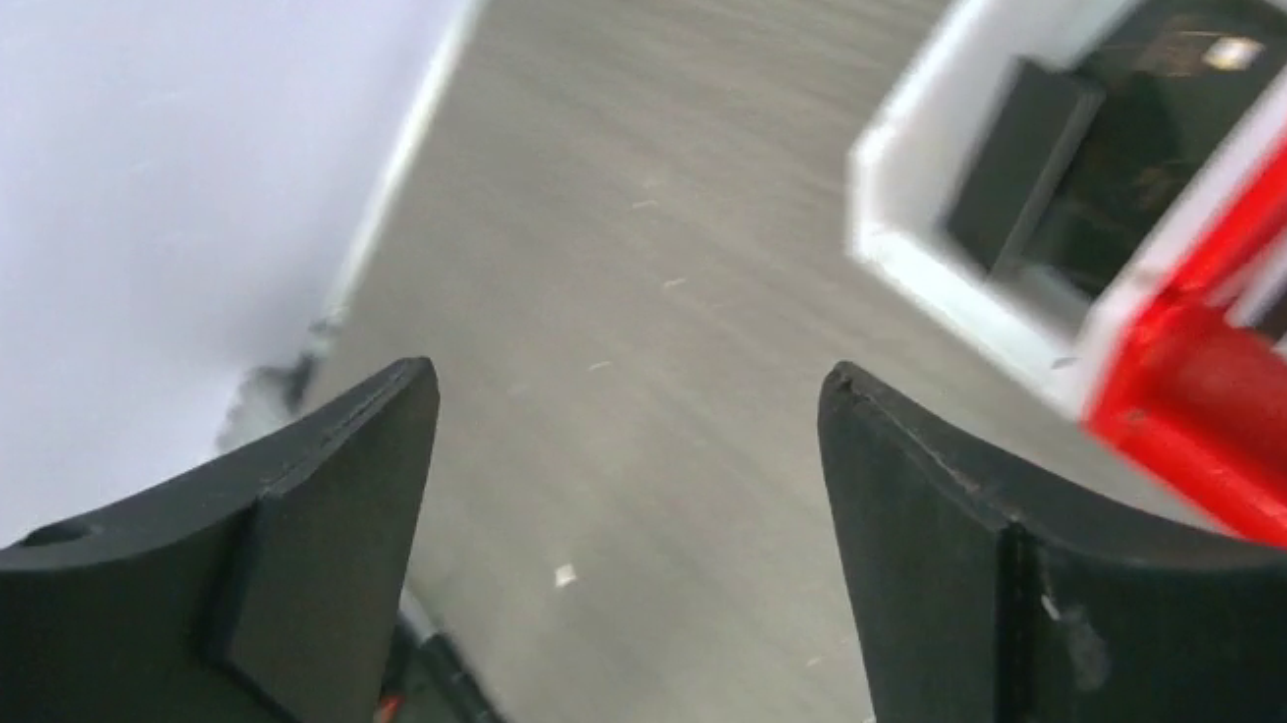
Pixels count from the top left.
**Question:** What's the grasp width for the black card @ 1038,126? Report lengths in cm. Number only.
**Answer:** 3.5

**Question:** real length of the black card @ 1038,126? Report lengths in cm. Number only.
**Answer:** 8.1

**Question:** Estimate depth: the black card @ 1038,126. Report lengths in cm. Number only.
**Answer:** 34.1

